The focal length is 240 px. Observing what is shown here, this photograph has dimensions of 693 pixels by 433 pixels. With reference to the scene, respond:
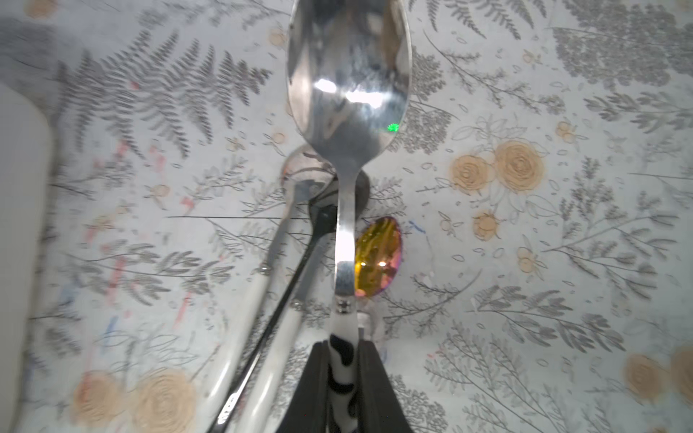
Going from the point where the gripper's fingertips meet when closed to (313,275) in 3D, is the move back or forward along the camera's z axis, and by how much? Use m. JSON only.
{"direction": "forward", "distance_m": 0.070}

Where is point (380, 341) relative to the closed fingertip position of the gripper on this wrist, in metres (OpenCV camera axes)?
(0.024, 0.027, 0.066)

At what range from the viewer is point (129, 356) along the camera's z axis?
0.150 m

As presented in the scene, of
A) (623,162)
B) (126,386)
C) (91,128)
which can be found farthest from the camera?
(623,162)

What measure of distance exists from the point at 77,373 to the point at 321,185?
7.29 inches

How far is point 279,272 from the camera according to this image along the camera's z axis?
6.46 inches

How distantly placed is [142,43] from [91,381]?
22.1 centimetres

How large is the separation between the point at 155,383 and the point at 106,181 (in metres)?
0.129

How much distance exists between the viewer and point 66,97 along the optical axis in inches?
6.91

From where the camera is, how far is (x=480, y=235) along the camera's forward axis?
7.00 inches

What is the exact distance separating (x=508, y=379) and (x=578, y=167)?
0.160 m

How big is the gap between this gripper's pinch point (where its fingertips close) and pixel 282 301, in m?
0.076

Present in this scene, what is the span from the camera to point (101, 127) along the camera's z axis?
0.569ft

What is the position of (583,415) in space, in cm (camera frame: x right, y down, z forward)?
(16.0, 12.4, 16.1)

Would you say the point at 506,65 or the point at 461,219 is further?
the point at 506,65

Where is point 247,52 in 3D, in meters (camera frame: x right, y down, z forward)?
(-0.075, -0.121, 0.191)

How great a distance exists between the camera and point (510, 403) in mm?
160

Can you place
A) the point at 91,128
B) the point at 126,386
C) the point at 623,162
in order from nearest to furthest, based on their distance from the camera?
the point at 126,386, the point at 91,128, the point at 623,162

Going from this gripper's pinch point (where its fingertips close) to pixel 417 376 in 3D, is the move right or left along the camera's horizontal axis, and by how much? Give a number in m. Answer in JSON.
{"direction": "right", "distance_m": 0.048}

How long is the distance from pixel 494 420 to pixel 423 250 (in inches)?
4.34

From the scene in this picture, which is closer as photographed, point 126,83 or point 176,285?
point 176,285

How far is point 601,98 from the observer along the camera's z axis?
0.205m

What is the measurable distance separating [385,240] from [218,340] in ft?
0.400

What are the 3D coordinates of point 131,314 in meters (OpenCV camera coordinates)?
(-0.135, 0.058, 0.154)

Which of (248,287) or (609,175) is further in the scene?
(609,175)

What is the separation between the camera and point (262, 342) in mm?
152

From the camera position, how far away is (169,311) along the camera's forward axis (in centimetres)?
15.6
